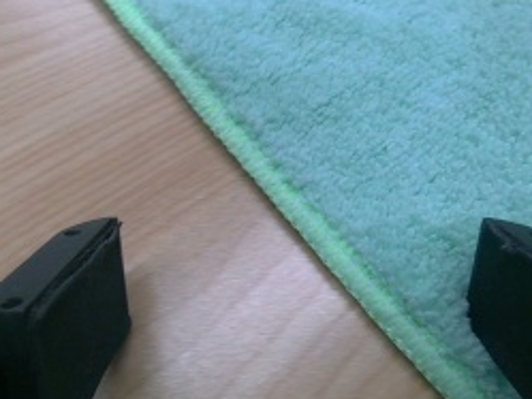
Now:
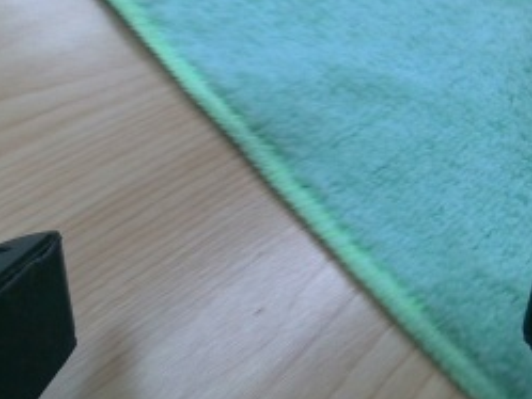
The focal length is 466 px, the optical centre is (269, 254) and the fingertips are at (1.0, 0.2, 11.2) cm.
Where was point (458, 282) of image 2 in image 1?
[392, 228]
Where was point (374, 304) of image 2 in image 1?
[305, 247]
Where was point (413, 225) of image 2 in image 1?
[351, 165]
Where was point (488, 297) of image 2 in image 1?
[422, 245]
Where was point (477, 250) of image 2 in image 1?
[418, 195]
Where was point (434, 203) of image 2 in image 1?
[378, 143]
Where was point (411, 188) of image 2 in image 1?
[353, 127]
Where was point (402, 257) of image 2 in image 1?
[336, 198]
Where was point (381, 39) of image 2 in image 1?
out of view
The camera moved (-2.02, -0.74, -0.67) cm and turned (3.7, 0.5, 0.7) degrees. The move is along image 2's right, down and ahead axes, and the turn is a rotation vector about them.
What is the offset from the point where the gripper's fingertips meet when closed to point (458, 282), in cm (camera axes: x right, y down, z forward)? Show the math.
Same point in image 1: (392, 228)
Lens distortion: small
Without the rotation = (392, 228) rotated by (-3.7, -0.5, -0.7) degrees = (387, 257)
Disparity in x = 387 - 458 = -71 px
Pixels from centre = 387 - 269 = 118 px
Depth = (focal length × move right - pixels from centre × move ahead) / disparity = (466 × (-2.02) - 118 × (-0.67)) / (-71) = (-941.32 - (-79.06)) / (-71) = -862.26 / (-71) = 12.1 cm
Right of the camera = (x - centre x) × depth / focal length = (458 - 269) × 12.1 / 466 = 4.9 cm
Down from the camera = (y - centre y) × depth / focal length = (282 - 254) × 12.1 / 466 = 0.7 cm
Offset = (right, down, depth) - fingertips = (4.9, 0.7, 12.1) - (1.0, 0.2, 11.2) = (3.9, 0.5, 0.9) cm
Would closing now pinch that exact spot? maybe
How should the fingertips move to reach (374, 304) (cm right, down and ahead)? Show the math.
Same point in image 1: (305, 247)
Lens distortion: small
Without the rotation = (305, 247) rotated by (-3.7, -0.5, -0.7) degrees = (301, 277)
Disparity in x = 301 - 374 = -73 px
Pixels from centre = 301 - 269 = 32 px
Depth = (focal length × move right - pixels from centre × move ahead) / disparity = (466 × (-2.02) - 32 × (-0.67)) / (-73) = (-941.32 - (-21.44)) / (-73) = -919.88 / (-73) = 12.6 cm
Right of the camera = (x - centre x) × depth / focal length = (374 - 269) × 12.6 / 466 = 2.8 cm
Down from the camera = (y - centre y) × depth / focal length = (304 - 254) × 12.6 / 466 = 1.4 cm
Offset = (right, down, depth) - fingertips = (2.8, 1.4, 12.6) - (1.0, 0.2, 11.2) = (1.8, 1.2, 1.4) cm
Would closing now pinch that exact spot? maybe
